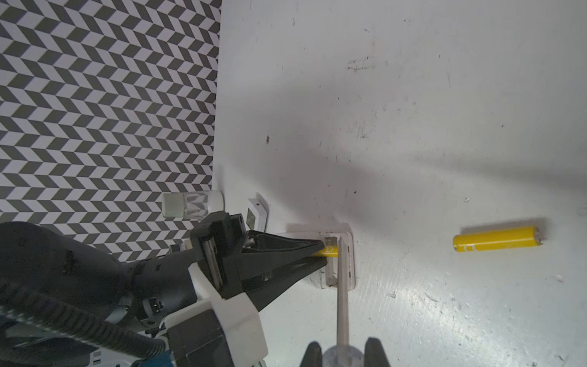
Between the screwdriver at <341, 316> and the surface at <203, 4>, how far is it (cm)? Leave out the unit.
75.7
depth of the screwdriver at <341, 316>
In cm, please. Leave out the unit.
10.7
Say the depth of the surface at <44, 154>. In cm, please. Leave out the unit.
62.3
